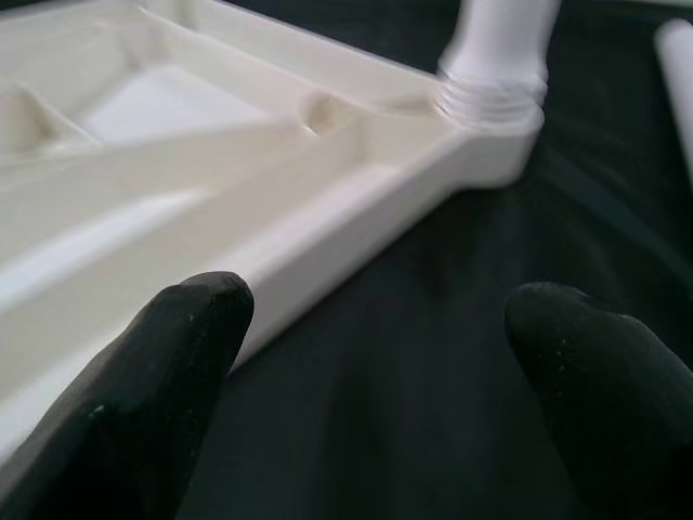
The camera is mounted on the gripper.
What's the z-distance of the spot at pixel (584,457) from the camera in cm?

7.4

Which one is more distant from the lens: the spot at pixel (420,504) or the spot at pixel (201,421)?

spot at pixel (420,504)

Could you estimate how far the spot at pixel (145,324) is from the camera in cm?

6.9

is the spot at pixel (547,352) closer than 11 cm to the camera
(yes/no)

Yes

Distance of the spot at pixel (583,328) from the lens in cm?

7.6

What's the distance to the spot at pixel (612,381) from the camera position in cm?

6.7

